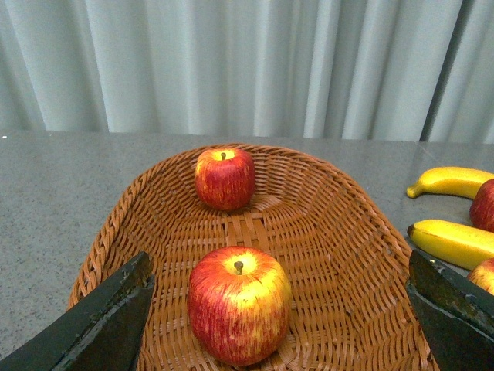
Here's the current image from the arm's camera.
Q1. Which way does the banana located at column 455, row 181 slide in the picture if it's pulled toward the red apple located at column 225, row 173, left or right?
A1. left

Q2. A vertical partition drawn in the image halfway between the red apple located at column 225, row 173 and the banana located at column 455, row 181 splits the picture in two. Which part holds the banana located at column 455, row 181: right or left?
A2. right

